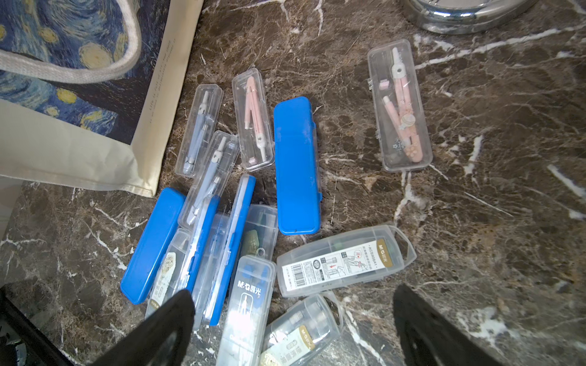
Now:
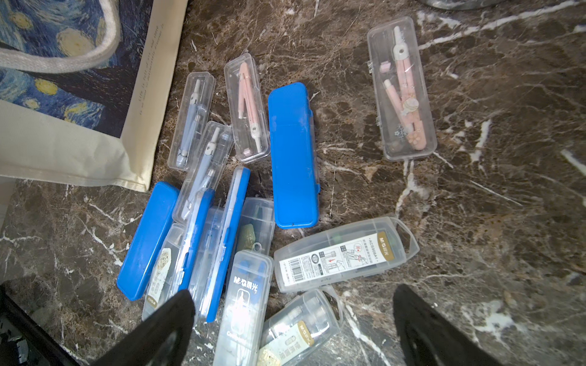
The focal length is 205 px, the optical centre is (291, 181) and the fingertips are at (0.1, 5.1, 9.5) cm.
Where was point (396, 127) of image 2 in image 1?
[394, 140]
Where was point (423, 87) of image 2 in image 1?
[419, 104]
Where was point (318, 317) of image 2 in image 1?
[319, 322]
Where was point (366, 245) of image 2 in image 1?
[365, 252]
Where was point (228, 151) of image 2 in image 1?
[233, 159]
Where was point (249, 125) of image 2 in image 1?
[254, 135]
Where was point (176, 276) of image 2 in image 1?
[182, 280]
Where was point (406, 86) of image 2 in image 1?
[403, 102]
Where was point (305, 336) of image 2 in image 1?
[306, 340]
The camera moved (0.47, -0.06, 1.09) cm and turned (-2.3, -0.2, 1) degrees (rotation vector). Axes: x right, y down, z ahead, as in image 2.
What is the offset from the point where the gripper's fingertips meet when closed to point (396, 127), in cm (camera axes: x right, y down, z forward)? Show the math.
Same point in image 1: (394, 140)
Lens distortion: small
Without the rotation = (394, 140) rotated by (2.3, 0.2, -1) degrees = (395, 129)
Disparity in y = 129 − 127 = 2 px, too small to triangulate
Depth ≈ 20.2 cm
Right of the camera ≈ 10.3 cm
Down from the camera ≈ -5.0 cm
Offset = (right, down, depth) − fingertips = (10.3, -5.0, 20.2) − (0.1, 5.1, 9.5) = (10.2, -10.1, 10.7) cm
If I closed now, would that point be between the fingertips? no
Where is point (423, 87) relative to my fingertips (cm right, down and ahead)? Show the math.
Same point in image 1: (419, 104)
Lens distortion: small
Without the rotation = (419, 104) rotated by (2.3, 0.2, -1) degrees = (421, 92)
Disparity in y = 92 − 87 = 5 px, too small to triangulate
Depth ≈ 19.7 cm
Right of the camera ≈ 12.7 cm
Down from the camera ≈ -8.4 cm
Offset = (right, down, depth) − fingertips = (12.7, -8.4, 19.7) − (0.1, 5.1, 9.5) = (12.6, -13.5, 10.2) cm
If I closed now, would that point be between the fingertips? no
